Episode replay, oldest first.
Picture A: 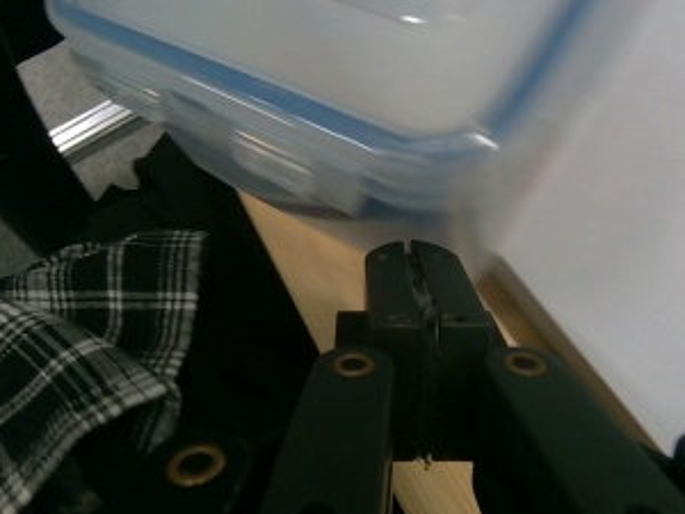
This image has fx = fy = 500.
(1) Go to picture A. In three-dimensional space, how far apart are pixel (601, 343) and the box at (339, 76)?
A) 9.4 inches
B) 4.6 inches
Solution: B) 4.6 inches
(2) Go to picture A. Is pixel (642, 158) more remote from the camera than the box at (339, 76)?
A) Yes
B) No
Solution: B) No
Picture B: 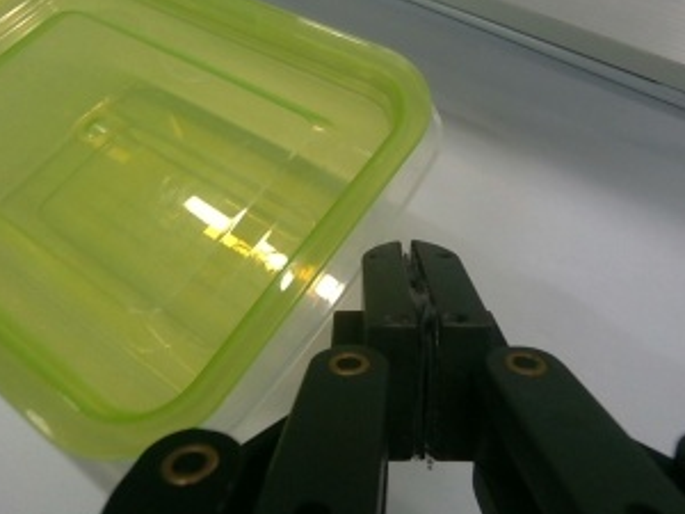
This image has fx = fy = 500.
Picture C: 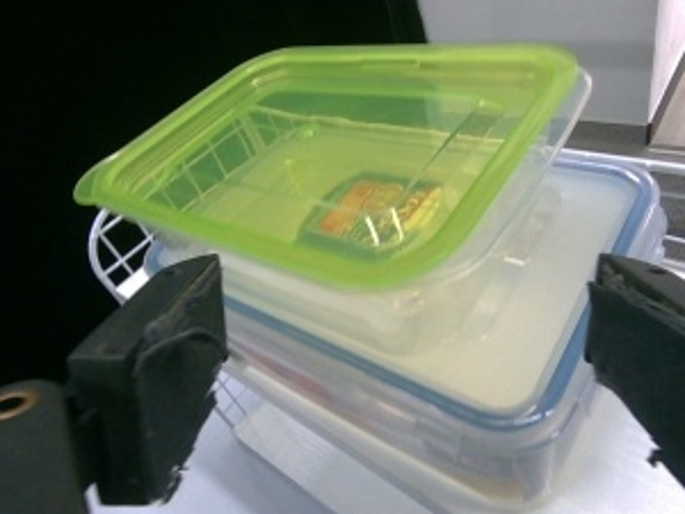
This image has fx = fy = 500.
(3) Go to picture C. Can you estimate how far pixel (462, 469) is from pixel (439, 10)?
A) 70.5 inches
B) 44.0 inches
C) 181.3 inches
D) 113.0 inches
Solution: A) 70.5 inches
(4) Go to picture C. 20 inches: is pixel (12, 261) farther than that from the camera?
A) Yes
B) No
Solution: A) Yes
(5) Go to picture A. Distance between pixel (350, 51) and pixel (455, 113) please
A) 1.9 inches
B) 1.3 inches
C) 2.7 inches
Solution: A) 1.9 inches
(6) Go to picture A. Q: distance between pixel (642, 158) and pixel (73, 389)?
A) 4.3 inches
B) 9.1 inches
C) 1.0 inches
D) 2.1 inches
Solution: B) 9.1 inches
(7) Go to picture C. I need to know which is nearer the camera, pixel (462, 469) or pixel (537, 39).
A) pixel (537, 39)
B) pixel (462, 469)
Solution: B) pixel (462, 469)
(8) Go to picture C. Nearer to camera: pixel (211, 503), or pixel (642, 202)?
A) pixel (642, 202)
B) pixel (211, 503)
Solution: A) pixel (642, 202)
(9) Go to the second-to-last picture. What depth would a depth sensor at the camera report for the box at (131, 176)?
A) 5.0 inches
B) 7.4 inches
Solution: B) 7.4 inches
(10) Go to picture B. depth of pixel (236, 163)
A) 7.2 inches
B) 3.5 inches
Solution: A) 7.2 inches
